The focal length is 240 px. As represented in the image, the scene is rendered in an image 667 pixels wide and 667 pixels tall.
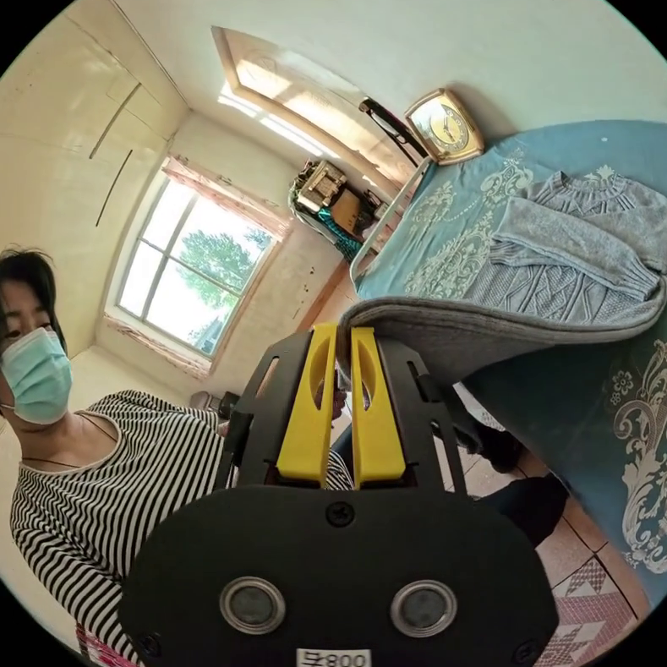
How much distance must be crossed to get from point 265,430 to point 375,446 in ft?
0.111

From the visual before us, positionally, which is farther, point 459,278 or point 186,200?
point 186,200

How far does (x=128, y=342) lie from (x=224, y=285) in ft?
6.082

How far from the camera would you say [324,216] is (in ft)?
7.311

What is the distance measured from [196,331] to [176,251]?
1.211m

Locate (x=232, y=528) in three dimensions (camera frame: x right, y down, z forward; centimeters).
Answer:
(-2.3, 4.4, 4.0)

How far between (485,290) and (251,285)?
2.946 m

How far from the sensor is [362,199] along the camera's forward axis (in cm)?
222.7

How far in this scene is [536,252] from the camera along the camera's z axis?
1.254ft

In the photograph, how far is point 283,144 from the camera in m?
2.141

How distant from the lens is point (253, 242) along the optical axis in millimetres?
2874

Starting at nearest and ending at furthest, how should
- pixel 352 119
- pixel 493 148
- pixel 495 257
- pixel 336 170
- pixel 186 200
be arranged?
1. pixel 495 257
2. pixel 493 148
3. pixel 352 119
4. pixel 336 170
5. pixel 186 200

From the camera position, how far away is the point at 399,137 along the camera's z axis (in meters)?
1.052

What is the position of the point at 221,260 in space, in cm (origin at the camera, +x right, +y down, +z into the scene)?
(-153.0, -97.9, 292.9)

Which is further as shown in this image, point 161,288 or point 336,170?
point 161,288

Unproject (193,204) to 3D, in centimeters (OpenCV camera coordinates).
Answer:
(-188.3, -170.9, 256.9)

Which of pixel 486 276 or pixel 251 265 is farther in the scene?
pixel 251 265

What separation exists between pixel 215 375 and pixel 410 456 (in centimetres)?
386.3

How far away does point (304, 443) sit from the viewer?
0.215ft

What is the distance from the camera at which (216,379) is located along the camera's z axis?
3.426m

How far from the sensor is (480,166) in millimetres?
686

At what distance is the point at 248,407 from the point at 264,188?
3.159m

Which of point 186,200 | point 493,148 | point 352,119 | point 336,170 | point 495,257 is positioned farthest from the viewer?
point 186,200
